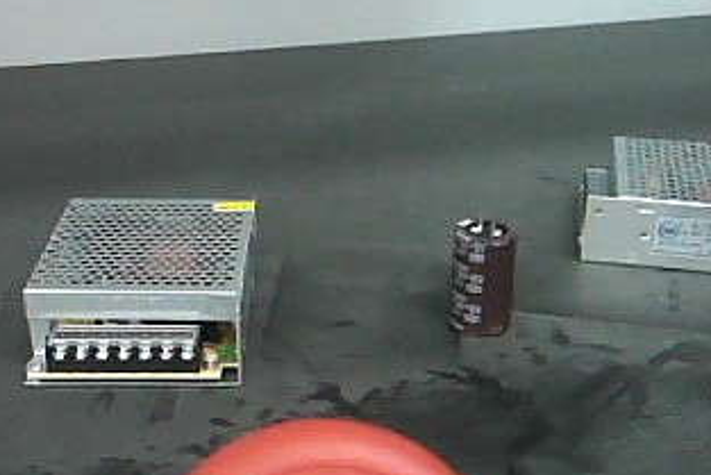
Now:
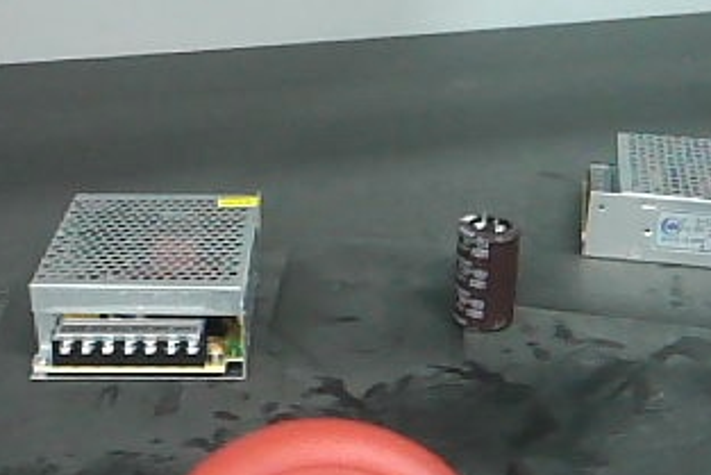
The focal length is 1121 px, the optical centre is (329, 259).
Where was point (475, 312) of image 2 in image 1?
[472, 317]
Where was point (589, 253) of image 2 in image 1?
[586, 257]
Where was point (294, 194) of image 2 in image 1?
[290, 198]
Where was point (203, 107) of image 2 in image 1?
[198, 111]
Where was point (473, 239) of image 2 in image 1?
[470, 244]
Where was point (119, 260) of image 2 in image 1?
[114, 265]
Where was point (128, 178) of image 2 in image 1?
[123, 182]
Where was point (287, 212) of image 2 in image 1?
[283, 216]
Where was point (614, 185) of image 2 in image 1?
[611, 189]
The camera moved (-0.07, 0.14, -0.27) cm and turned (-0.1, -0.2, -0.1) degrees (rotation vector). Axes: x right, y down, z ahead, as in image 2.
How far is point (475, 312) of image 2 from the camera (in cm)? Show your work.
Same point in image 1: (472, 317)
Lens distortion: small
With the camera's turn undone = (472, 317) rotated by (0.1, 0.2, 0.1) degrees = (476, 315)
Parallax in y = 315 − 312 = 3 px, too small to triangulate
Depth by eye ≈ 54.2 cm
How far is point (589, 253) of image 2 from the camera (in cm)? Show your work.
Same point in image 1: (586, 257)
Lens distortion: small
With the camera's turn undone = (586, 257) rotated by (0.1, 0.2, 0.1) degrees = (590, 255)
Parallax in y = 255 − 253 = 2 px, too small to triangulate
Depth by eye ≈ 61.8 cm
